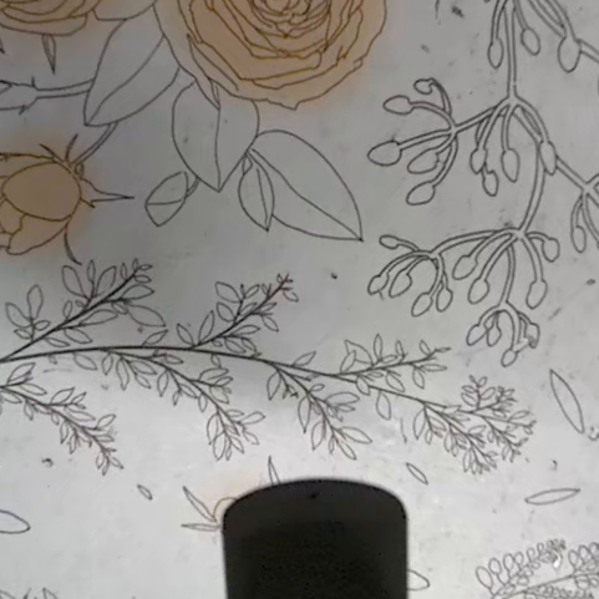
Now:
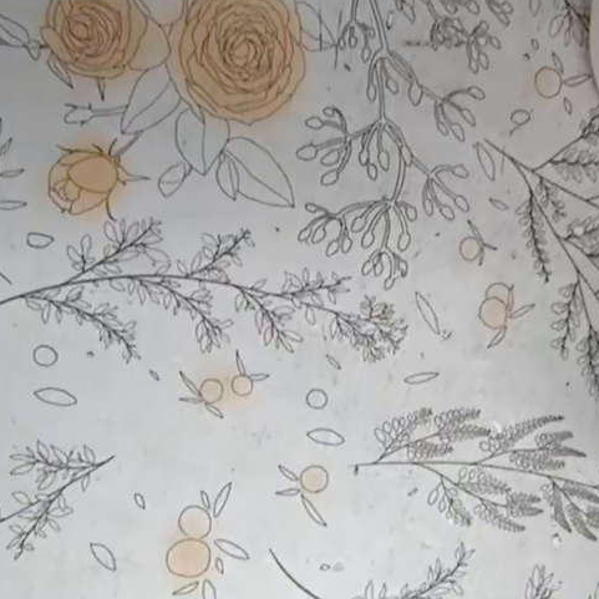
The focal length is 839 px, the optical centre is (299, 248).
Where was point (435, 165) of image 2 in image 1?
[594, 171]
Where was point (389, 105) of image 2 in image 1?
[523, 73]
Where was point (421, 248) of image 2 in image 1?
[563, 304]
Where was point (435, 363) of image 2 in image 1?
[575, 474]
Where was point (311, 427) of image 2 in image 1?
hidden
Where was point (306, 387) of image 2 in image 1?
hidden
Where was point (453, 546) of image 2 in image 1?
out of view
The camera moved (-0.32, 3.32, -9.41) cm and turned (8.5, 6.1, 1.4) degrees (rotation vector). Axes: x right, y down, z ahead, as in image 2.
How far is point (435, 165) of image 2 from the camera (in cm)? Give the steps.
Match in image 1: (594, 171)
Lens distortion: small
Corrected for the turn = (594, 171) rotated by (-8.5, -6.1, -1.4) degrees = (496, 290)
Parallax in y = 290 - 165 = 125 px
Pixels from centre = 290 - 248 = 42 px
Depth = (focal length * move down - pixels from centre * move ahead) / parallax = (839 * 3.32 - 42 * (-9.41)) / 125 = (2785.48 - (-395.22)) / 125 = 3180.7 / 125 = 25.4 cm
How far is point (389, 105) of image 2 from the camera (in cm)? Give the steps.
Match in image 1: (523, 73)
Lens distortion: small, but non-square pixels can throw off triangulation
Estimated depth ~ 25.4 cm
